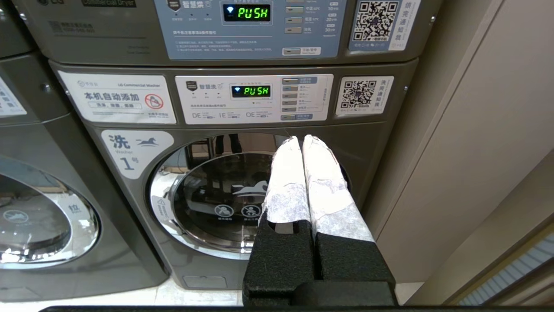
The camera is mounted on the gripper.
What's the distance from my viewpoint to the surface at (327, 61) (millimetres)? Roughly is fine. 482 millimetres
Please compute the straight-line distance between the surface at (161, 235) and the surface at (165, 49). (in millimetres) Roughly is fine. 609 millimetres
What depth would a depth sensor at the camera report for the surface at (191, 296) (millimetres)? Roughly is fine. 1139 millimetres
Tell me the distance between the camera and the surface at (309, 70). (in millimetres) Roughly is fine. 491 millimetres
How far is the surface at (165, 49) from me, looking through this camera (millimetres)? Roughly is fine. 449 millimetres
